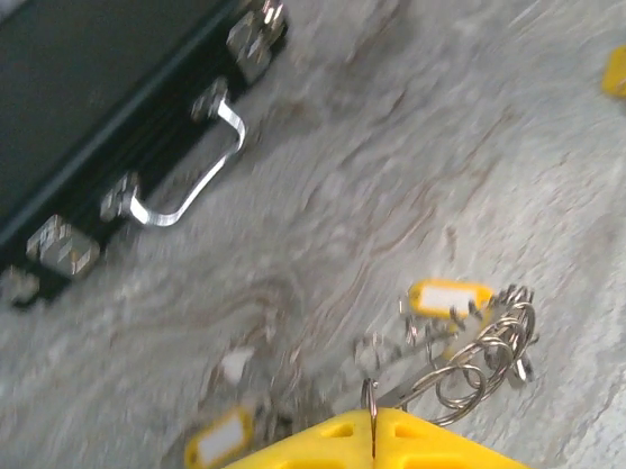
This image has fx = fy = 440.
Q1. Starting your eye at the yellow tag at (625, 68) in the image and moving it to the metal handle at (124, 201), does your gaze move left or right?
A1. left

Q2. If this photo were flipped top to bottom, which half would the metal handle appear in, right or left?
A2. left

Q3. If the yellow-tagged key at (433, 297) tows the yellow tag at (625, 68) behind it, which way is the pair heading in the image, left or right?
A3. left

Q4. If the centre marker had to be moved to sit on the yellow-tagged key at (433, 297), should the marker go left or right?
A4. right

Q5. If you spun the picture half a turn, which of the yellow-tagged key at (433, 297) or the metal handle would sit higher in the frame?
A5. the yellow-tagged key

